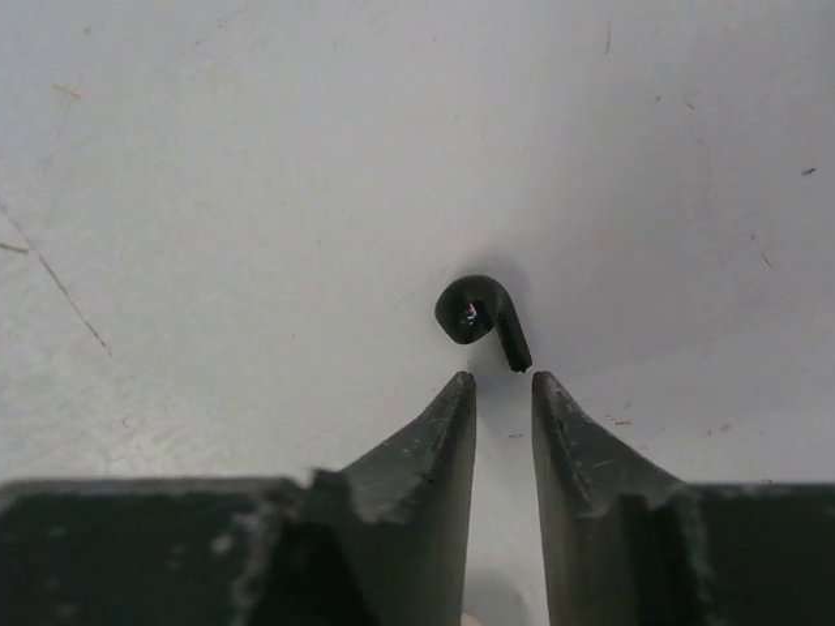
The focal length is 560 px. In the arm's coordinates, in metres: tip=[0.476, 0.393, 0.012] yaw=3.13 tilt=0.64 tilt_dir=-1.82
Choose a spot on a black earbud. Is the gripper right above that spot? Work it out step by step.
Black earbud: at (472, 309)
Going straight down, the gripper lands at: (498, 377)
Offset right in the picture ≈ -0.007 m
Offset up in the picture ≈ 0.022 m
Picture right, in the arm's axes = (cos(yaw), sin(yaw)) = (cos(3.13), sin(3.13)) = (-1.000, 0.012)
Picture up, in the arm's axes = (-sin(yaw), cos(yaw)) = (-0.012, -1.000)
Move = offset right × picture right + offset up × picture up = -0.007 × (-1.000, 0.012) + 0.022 × (-0.012, -1.000) = (0.007, -0.022) m
Goal = tip + move = (0.476, 0.393) + (0.007, -0.022) = (0.483, 0.371) m
Length of the move = √(0.007² + (-0.022)²) = 0.023 m
Lined up (within 0.02 m)? 0.023 ≥ 0.02, so no
